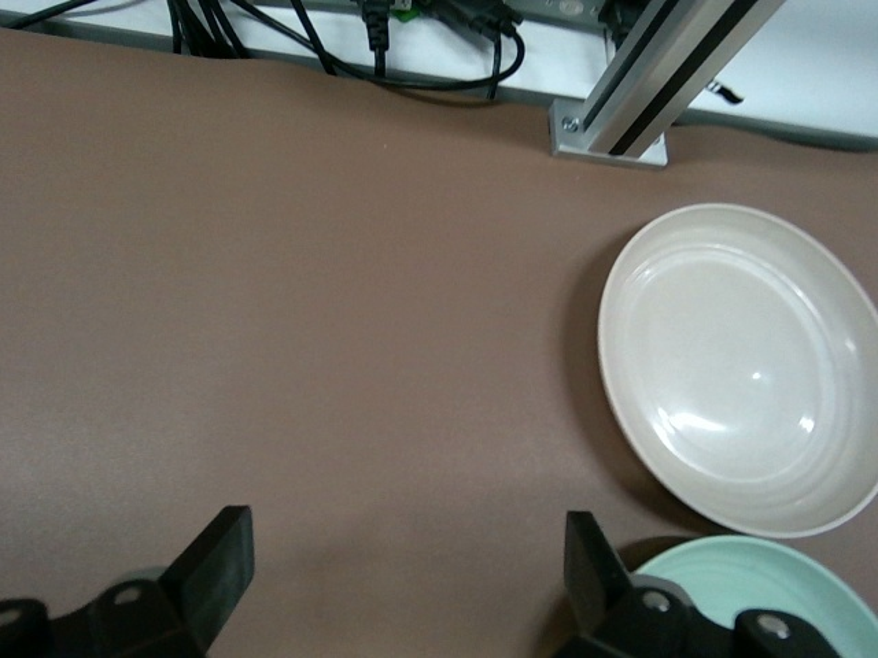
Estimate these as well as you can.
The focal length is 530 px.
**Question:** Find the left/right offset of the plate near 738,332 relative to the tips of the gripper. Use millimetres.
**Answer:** right by 199 millimetres

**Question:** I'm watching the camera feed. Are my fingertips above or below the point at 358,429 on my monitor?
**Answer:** below

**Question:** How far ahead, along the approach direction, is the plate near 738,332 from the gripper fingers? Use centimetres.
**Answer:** 17.9 centimetres

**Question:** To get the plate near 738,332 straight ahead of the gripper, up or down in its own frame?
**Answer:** up

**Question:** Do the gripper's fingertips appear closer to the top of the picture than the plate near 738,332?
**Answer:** no

